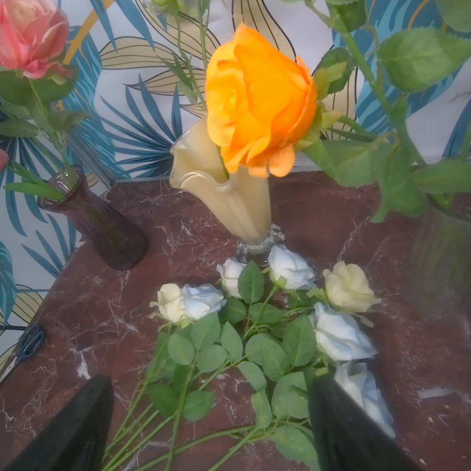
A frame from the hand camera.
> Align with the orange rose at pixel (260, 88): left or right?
Right.
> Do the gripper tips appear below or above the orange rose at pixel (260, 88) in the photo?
In the photo, the gripper tips are below the orange rose at pixel (260, 88).
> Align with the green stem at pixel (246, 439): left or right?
Right.
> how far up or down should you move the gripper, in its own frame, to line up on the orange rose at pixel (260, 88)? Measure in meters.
You'd move 0.085 meters up.
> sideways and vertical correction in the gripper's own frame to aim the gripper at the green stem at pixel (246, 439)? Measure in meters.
Shift 0.047 meters right and 0.293 meters down.
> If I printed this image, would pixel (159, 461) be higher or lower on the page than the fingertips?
In the image, pixel (159, 461) appears lower than the fingertips.
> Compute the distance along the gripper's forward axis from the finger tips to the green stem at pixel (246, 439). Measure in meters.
It's 0.144 meters.
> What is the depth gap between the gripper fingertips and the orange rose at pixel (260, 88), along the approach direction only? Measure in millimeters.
Approximately 79 millimeters.
